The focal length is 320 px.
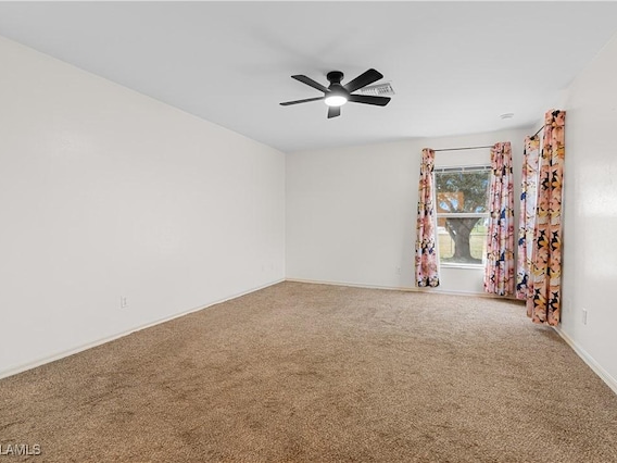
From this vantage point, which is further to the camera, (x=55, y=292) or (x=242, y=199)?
(x=242, y=199)

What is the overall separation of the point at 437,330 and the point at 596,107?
2366 mm

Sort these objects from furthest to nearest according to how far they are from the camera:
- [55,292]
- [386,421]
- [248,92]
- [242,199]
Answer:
[242,199], [248,92], [55,292], [386,421]

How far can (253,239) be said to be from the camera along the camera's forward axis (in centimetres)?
531

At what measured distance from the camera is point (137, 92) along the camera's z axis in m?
3.35

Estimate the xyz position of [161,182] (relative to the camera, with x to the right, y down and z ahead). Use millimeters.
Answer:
(-1652, -555, 3650)

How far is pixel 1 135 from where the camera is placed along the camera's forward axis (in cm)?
237

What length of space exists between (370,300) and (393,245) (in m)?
1.20

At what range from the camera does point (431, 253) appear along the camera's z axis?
5.03m

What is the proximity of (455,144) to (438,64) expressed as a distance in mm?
2589

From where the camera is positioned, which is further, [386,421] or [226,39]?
[226,39]

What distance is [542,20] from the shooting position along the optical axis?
82.2 inches

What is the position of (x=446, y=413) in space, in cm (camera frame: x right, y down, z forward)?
(82, 108, 190)

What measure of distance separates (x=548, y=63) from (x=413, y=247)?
10.2ft

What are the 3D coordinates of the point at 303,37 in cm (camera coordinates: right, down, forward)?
(-3, -139, 231)

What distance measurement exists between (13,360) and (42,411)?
29.8 inches

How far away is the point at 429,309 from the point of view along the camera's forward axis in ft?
13.7

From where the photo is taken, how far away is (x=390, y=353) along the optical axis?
2.77 metres

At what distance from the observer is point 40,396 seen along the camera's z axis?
2130 mm

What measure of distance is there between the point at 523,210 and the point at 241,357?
4.11 m

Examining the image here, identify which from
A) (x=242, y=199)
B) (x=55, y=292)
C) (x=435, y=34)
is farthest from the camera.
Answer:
(x=242, y=199)

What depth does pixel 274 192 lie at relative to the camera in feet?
19.3

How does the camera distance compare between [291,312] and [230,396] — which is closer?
[230,396]
